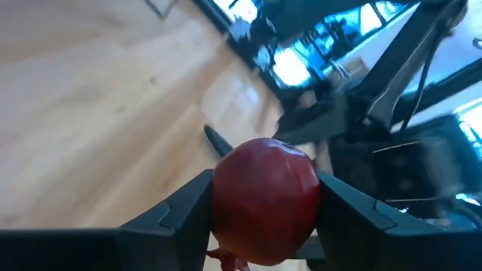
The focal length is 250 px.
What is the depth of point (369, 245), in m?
0.062
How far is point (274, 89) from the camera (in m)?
0.623
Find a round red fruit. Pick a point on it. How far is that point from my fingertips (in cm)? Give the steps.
Where the fingertips would meet: at (265, 180), depth: about 11.0 cm
Round red fruit: at (265, 197), depth: about 8.2 cm
Forward = object depth - fingertip depth = 8.2 - 11.0 = -2.8 cm
Right of the fingertips: about -0.2 cm
Down from the fingertips: about 0.1 cm
Total distance = sqrt(forward^2 + right^2 + down^2) = sqrt((-2.8)^2 + (-0.2)^2 + 0.1^2) = 2.8 cm
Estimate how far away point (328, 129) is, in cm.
19.5
